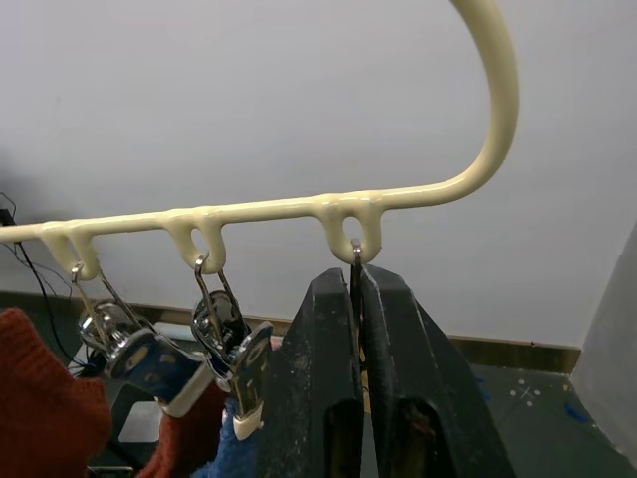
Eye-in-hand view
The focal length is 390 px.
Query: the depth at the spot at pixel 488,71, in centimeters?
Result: 8.0 centimeters
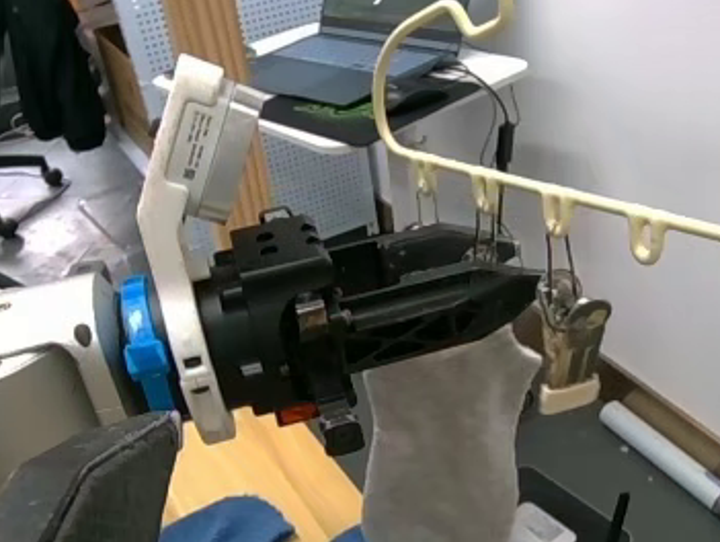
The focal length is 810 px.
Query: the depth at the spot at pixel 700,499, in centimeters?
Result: 114.8 centimeters
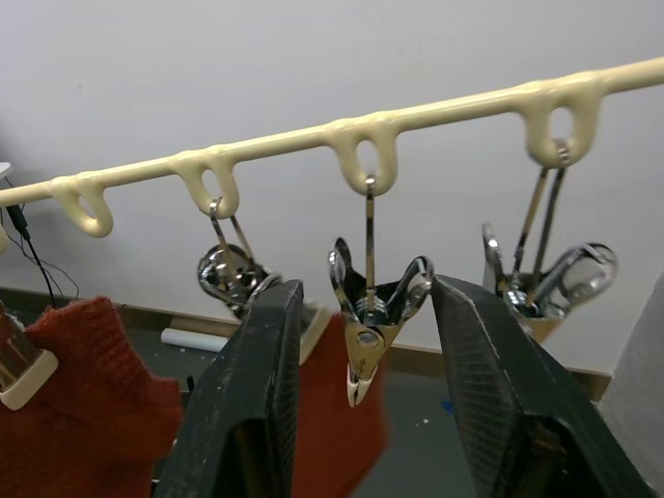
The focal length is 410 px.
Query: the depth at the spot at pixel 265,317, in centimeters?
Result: 7.7 centimeters
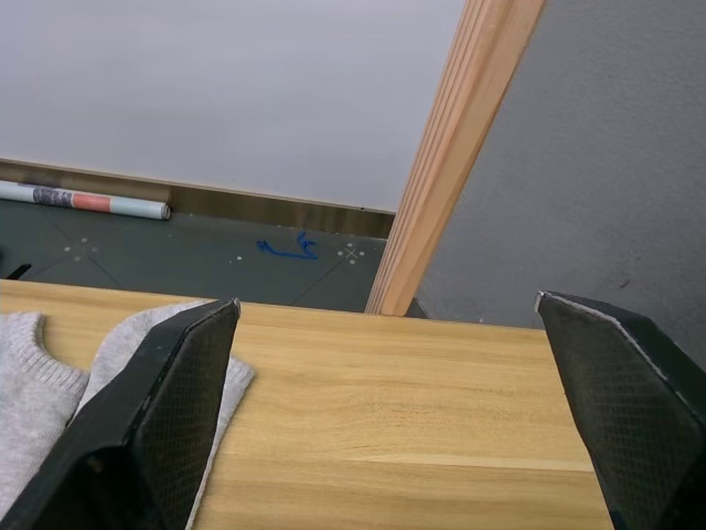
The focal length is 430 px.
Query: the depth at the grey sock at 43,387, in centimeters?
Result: 19.4 centimeters
